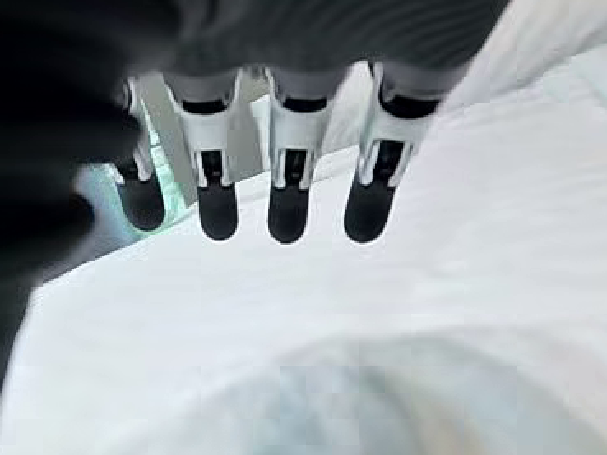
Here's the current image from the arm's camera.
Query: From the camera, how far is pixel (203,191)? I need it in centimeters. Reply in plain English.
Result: That's 17.6cm.
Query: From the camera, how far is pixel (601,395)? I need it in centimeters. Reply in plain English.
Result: That's 16.6cm.
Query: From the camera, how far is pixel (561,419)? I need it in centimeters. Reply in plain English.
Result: That's 16.1cm.
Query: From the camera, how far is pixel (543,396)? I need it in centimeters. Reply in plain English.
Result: That's 17.0cm.
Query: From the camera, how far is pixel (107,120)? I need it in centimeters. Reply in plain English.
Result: That's 6.1cm.
